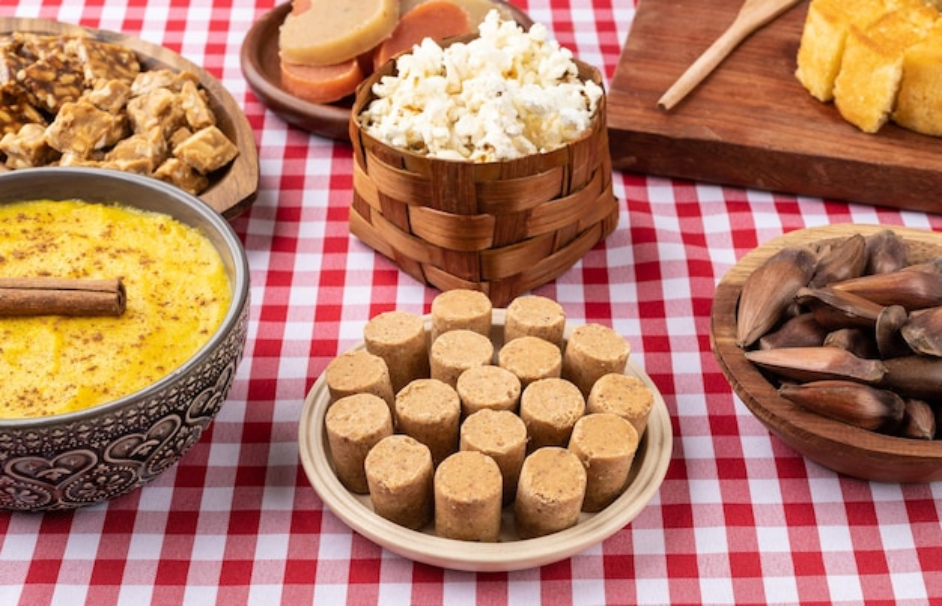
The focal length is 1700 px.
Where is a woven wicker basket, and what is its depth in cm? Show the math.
Location: (482, 209)
Endpoints: (352, 203), (617, 212)
Size in the image = √((617 - 352)² + (212 - 203)²) = 265 px
True size ≈ 13.4 cm
Depth = focal length × true size / size in the image = 1700 × 13.4 / 265 = 86.0 cm
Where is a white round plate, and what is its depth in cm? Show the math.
Location: (509, 542)
Endpoints: (316, 490), (653, 493)
Size in the image = √((653 - 316)² + (493 - 490)²) = 337 px
True size ≈ 14.6 cm
Depth = focal length × true size / size in the image = 1700 × 14.6 / 337 = 73.6 cm
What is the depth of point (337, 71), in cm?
97.8
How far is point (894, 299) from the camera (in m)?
0.766
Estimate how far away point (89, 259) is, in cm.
78.2
